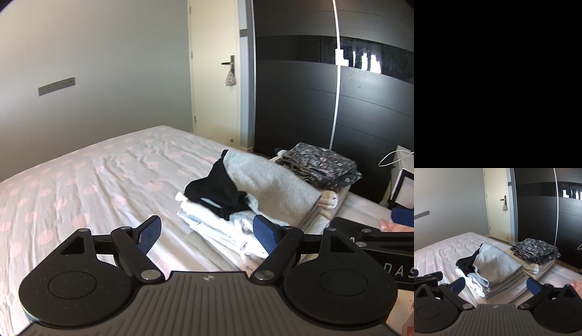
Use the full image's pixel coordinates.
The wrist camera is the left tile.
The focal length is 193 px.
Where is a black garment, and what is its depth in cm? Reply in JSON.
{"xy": [217, 192], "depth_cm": 34.8}
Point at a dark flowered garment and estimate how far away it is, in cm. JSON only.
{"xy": [320, 165], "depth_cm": 49.2}
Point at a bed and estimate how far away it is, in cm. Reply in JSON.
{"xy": [85, 181], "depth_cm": 71.6}
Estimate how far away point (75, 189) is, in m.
0.66
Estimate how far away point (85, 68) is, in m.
1.44
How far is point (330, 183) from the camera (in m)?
0.45
